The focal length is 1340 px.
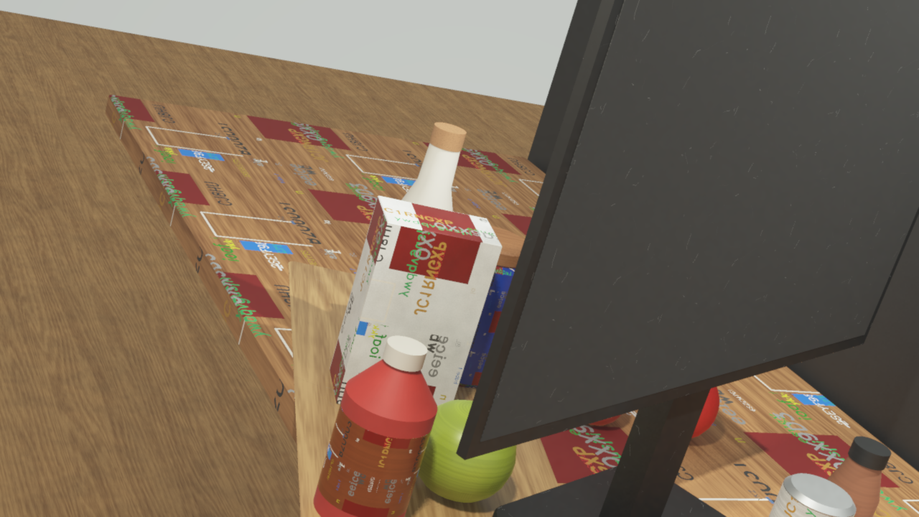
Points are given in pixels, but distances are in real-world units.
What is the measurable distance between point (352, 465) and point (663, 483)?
0.265 m

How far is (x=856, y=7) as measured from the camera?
3.034 ft

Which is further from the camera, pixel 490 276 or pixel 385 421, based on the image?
pixel 490 276

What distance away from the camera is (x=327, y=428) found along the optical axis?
1109 millimetres

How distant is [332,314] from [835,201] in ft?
1.699

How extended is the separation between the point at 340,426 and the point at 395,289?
7.42 inches

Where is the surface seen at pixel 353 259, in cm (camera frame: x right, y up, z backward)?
(-11.8, -0.1, -148.9)

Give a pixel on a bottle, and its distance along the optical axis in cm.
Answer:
[378,436], 94.5 cm

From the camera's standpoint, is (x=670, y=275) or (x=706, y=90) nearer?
(x=706, y=90)

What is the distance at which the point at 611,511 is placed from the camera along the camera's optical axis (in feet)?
3.462

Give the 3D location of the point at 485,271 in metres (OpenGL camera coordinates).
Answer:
(0.022, -0.011, -1.130)

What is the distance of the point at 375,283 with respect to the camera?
1117mm

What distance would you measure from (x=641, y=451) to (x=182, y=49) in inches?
183.59

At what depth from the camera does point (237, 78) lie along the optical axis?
5.237 metres

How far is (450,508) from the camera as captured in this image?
1.044m

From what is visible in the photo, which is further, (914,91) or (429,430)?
(914,91)

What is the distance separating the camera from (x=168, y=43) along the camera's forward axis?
544.5cm

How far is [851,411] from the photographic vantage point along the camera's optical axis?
1.489m
